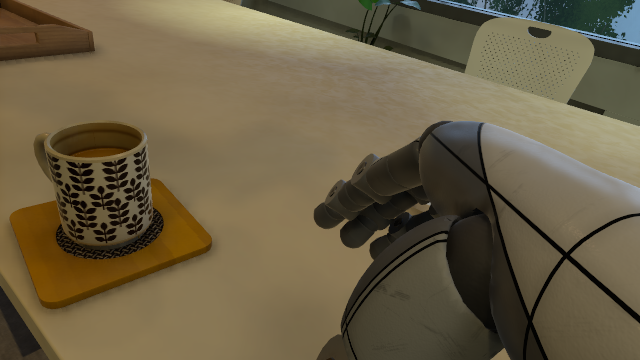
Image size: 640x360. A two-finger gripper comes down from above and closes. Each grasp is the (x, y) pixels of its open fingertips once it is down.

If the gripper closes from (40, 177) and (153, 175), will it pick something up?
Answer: Yes

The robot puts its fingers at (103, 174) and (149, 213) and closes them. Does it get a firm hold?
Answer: Yes

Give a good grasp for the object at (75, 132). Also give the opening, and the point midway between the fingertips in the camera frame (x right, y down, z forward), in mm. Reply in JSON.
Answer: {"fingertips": [[47, 183], [150, 157]], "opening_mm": 90, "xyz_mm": [-198, -10, 374]}

